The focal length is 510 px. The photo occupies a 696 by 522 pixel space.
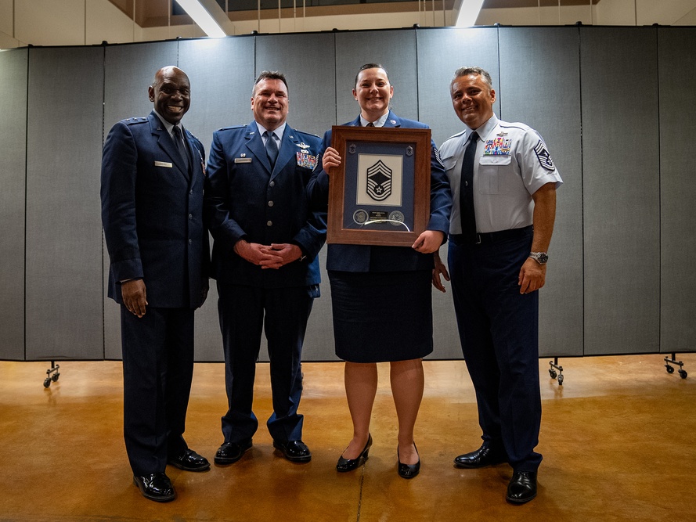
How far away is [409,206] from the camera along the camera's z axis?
229 cm

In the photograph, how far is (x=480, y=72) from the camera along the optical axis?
2362mm

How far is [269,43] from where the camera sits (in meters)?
4.22

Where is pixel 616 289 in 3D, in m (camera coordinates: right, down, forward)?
(2.18, 0.23, 4.18)

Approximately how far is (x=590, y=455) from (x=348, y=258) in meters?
1.62

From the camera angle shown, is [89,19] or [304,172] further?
[89,19]

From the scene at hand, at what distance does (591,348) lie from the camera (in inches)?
165

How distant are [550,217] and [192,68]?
3.32m

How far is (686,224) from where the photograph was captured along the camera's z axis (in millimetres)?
4185

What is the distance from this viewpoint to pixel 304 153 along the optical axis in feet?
8.52

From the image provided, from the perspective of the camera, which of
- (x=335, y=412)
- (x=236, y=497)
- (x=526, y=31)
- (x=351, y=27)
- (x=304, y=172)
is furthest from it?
(x=351, y=27)

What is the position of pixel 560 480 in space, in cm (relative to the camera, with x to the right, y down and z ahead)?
(97, 100, 234)

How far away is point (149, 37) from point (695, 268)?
229 inches

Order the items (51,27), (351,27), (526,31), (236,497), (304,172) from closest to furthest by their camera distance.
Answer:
(236,497) → (304,172) → (526,31) → (51,27) → (351,27)

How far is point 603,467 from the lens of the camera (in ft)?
8.11

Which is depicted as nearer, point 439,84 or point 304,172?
point 304,172

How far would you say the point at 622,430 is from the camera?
2.98m

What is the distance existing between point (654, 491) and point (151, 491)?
2.15m

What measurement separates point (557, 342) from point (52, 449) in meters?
3.62

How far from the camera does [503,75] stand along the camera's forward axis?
418 centimetres

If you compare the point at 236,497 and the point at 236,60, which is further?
the point at 236,60

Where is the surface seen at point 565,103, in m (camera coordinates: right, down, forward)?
(1.77, -1.28, 4.17)

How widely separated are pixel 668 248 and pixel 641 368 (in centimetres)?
104
